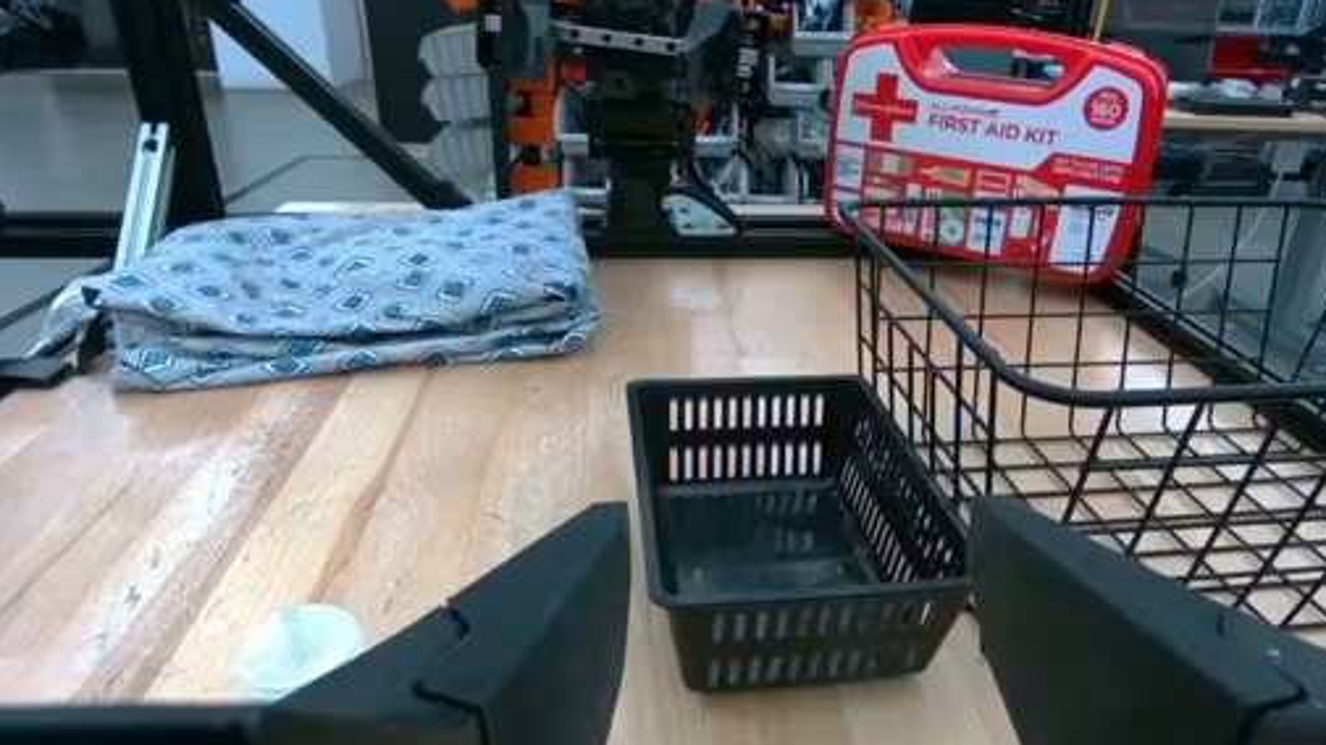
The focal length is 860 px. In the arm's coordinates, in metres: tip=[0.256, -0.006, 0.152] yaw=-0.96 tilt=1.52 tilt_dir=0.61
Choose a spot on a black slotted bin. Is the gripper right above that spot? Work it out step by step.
Black slotted bin: pixel (802, 539)
Where the gripper would land: below the picture
Gap right in the picture ~ 0.031 m
Gap up in the picture ~ 0.231 m
Picture right, in the arm's axes = (cos(yaw), sin(yaw)) = (cos(-0.96), sin(-0.96)) = (0.574, -0.819)
Picture up, in the arm's axes = (-sin(yaw), cos(yaw)) = (0.819, 0.574)
Move = gap right * picture right + gap up * picture up = 0.031 * (0.574, -0.819) + 0.231 * (0.819, 0.574) = (0.207, 0.107) m
Target = tip + move = (0.256, -0.006) + (0.207, 0.107) = (0.463, 0.101) m
Distance to move = sqrt(0.207**2 + 0.107**2) = 0.233 m
Lined up (within 0.02 m)? 0.233 >= 0.02, so no
